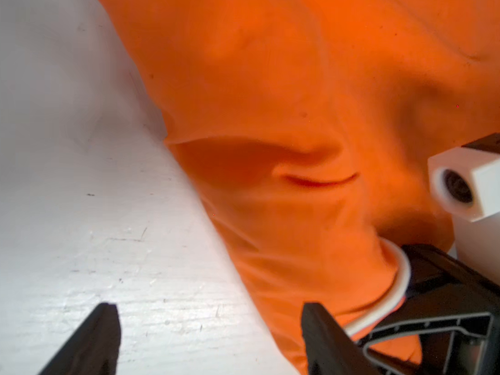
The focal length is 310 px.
How much farther forward along the gripper's pointing direction is the white drawstring @ (397, 281) than the fingertips? Round it.
2 in.
Is the gripper currently to the right of the white drawstring @ (397, 281), so that it must move left?
No.
